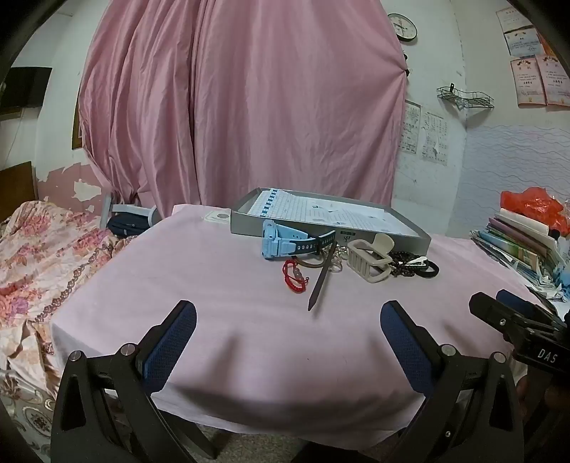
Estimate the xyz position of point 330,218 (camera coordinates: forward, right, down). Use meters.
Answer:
(0.461, 0.095, -0.047)

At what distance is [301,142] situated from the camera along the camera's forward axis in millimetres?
854

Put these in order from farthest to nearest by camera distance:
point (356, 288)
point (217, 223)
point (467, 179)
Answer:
point (467, 179)
point (217, 223)
point (356, 288)

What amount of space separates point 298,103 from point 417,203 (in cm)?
79.2

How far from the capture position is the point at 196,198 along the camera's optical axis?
0.848m

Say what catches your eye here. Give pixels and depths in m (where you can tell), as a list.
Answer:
- dark pointed hair stick (319, 281): 0.235 m
- light blue watch (281, 242): 0.256 m
- table (214, 321): 0.164 m
- flat grey box (321, 228)
- red cord bracelet (294, 278)

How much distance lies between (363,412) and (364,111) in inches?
38.93

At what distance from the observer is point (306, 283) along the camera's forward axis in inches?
9.16

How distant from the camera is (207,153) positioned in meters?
0.803

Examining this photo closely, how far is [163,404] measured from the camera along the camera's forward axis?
87 millimetres

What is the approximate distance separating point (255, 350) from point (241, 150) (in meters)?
0.914

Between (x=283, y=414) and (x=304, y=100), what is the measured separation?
96.4 centimetres

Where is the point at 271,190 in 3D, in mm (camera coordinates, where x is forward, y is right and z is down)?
(532, -35, -124)

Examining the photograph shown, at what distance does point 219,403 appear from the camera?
0.099 m

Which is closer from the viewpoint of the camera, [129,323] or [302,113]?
[129,323]

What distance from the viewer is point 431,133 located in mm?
864

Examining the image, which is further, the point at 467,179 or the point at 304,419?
the point at 467,179

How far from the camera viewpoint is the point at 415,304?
20.8 centimetres
